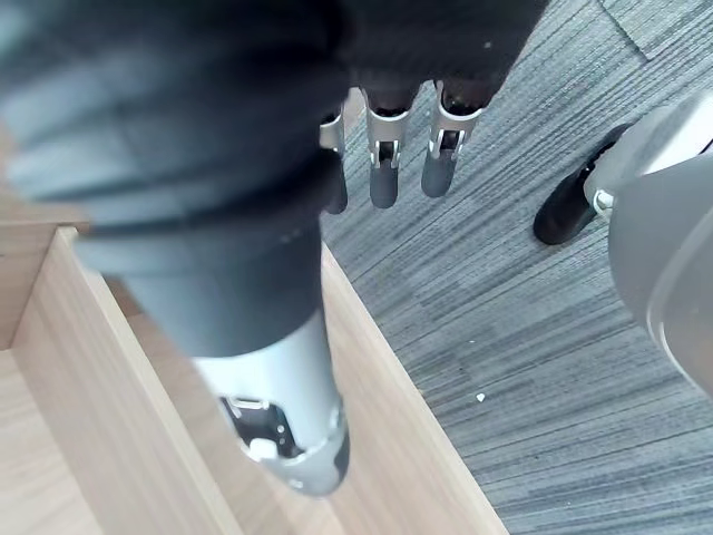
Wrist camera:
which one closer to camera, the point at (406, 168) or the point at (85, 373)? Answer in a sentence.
The nearer one is the point at (85, 373).
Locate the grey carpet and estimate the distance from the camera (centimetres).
(489, 290), 60.5 cm
